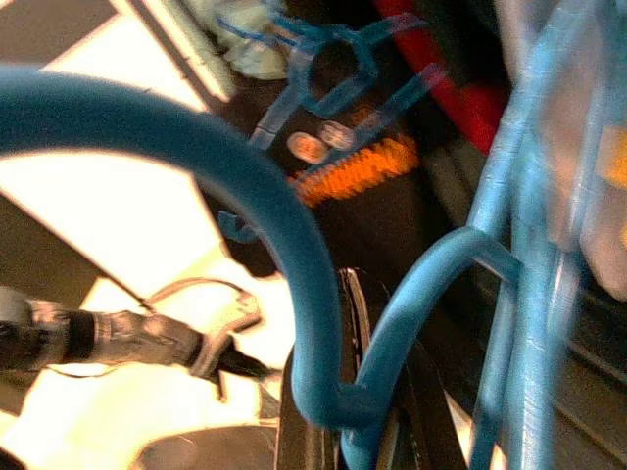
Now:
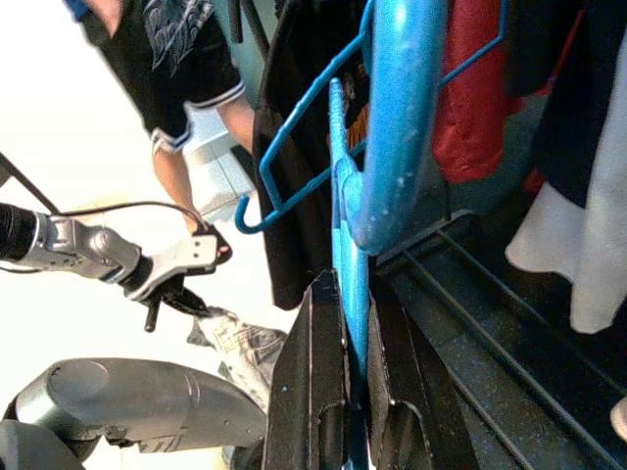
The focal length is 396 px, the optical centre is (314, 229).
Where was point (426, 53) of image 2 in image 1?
moved
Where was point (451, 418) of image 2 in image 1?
on the gripper
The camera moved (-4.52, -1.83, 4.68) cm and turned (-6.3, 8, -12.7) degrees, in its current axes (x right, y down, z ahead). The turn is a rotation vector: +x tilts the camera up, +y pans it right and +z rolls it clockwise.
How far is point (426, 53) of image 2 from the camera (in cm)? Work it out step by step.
Match in image 1: it moved, so can't triangulate
Depth ≈ 5.2 cm
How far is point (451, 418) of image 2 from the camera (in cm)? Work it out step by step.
Match in image 1: it moves with the camera, so can't triangulate
Depth ≈ 6.4 cm
